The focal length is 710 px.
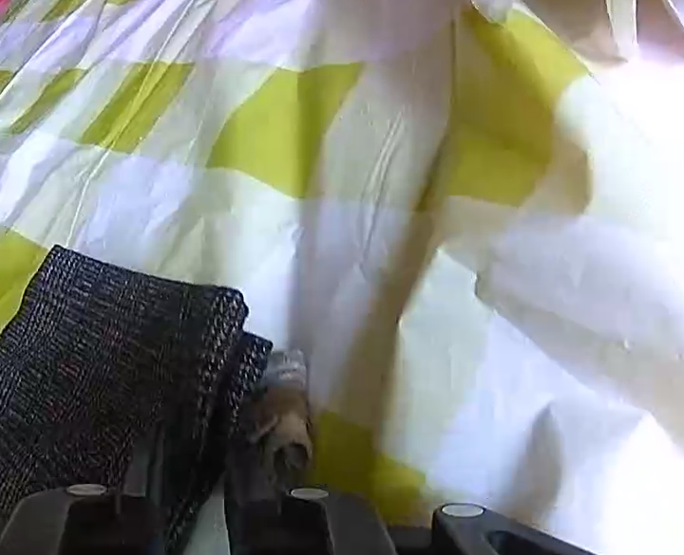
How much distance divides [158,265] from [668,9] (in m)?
0.183

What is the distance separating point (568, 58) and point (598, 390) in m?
0.072

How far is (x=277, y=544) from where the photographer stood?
94 mm

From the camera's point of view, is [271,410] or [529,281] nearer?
[529,281]

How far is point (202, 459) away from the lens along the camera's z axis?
152 millimetres

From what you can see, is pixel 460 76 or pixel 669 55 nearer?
pixel 669 55

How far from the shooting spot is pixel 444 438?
0.439 ft

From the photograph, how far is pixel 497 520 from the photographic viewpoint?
91mm

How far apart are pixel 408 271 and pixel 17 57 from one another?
435 mm

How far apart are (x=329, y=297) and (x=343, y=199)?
3.3cm

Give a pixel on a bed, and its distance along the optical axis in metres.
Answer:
(371, 222), 0.193 metres

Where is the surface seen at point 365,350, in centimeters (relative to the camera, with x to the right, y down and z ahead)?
(0.6, 1.8, 17.2)

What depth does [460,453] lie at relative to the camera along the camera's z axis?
0.429ft

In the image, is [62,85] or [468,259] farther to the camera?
[62,85]

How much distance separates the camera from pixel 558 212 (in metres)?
0.129

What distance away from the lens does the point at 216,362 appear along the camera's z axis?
6.30 inches

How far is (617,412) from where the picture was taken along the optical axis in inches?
4.50

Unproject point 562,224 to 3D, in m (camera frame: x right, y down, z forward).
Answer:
(0.041, -0.010, 0.127)

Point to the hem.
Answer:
(106, 366)
